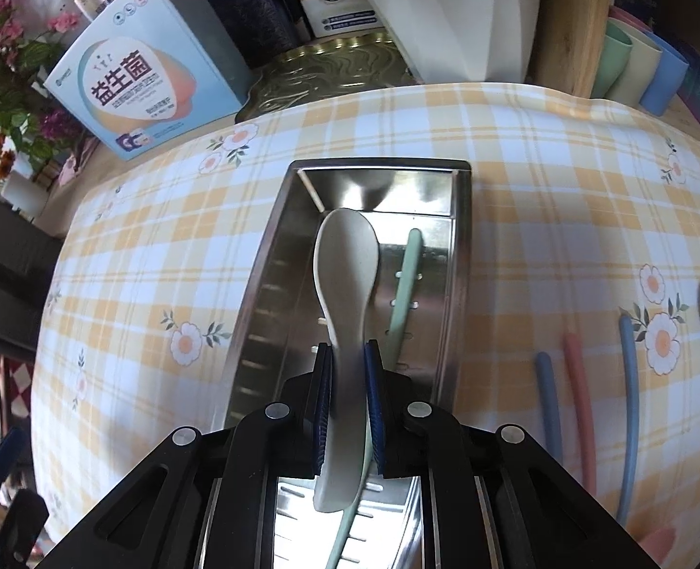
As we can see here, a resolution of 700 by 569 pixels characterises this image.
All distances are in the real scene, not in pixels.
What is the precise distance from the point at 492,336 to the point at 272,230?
0.397 feet

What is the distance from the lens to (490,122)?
17.8cm

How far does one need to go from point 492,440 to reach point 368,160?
13.5cm

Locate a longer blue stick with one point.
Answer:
(630, 397)

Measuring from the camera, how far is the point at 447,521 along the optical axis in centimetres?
4.1

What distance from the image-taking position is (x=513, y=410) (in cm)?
12.0

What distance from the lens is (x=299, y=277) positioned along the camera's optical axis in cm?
16.4

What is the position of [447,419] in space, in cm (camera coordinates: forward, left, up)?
(7.2, -2.6, -3.6)

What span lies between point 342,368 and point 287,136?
0.20m

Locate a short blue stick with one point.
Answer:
(547, 397)

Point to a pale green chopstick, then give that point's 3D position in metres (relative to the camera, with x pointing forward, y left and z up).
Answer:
[406, 280], at (0.154, -0.029, 0.002)

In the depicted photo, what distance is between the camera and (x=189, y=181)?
0.800ft

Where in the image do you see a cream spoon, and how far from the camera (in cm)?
[346, 270], 14.7 cm

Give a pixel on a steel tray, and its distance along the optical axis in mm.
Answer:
(258, 295), 133 mm

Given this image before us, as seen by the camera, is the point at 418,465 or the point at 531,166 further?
the point at 531,166

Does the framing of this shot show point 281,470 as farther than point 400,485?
No

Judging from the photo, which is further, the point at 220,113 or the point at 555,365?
the point at 220,113

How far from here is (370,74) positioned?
11.07 inches

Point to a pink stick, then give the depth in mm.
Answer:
(579,397), 111 mm

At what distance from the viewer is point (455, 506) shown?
0.145ft

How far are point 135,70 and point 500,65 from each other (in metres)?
0.40

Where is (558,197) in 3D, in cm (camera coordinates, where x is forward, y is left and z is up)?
(15.2, -13.3, 5.5)

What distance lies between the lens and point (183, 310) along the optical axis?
189 mm
